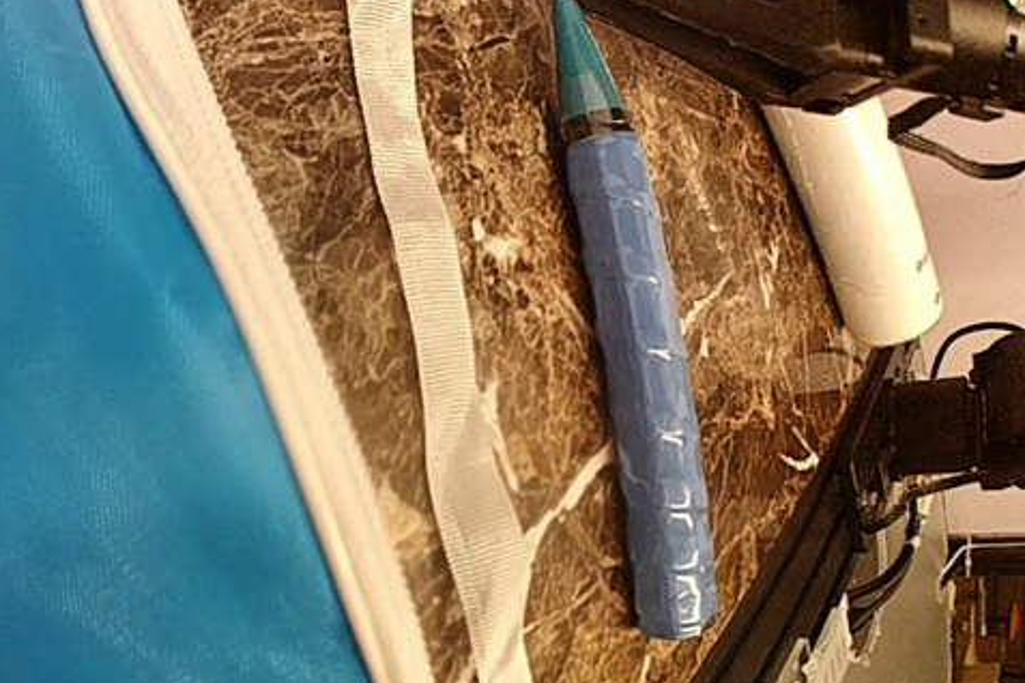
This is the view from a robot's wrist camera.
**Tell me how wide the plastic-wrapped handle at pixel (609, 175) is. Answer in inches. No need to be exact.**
1

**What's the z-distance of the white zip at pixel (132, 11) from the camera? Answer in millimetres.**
115

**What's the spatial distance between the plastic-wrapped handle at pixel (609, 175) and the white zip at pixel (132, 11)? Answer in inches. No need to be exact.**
5

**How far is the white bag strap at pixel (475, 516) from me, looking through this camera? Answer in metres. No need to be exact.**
0.18

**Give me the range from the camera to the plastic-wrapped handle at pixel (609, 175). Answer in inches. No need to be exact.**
8

